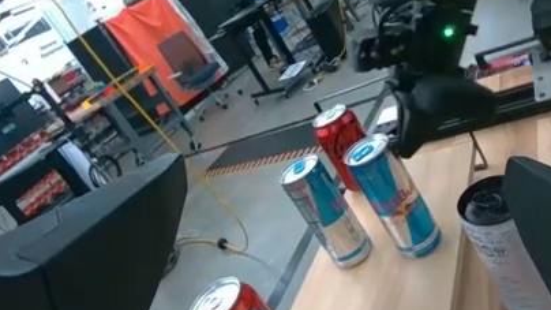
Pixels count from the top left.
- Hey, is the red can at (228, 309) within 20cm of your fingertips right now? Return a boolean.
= false
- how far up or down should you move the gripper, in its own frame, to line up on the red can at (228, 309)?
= down: 23.8cm
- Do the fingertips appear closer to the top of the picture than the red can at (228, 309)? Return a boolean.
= true
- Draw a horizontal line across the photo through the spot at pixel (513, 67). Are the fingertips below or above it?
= below
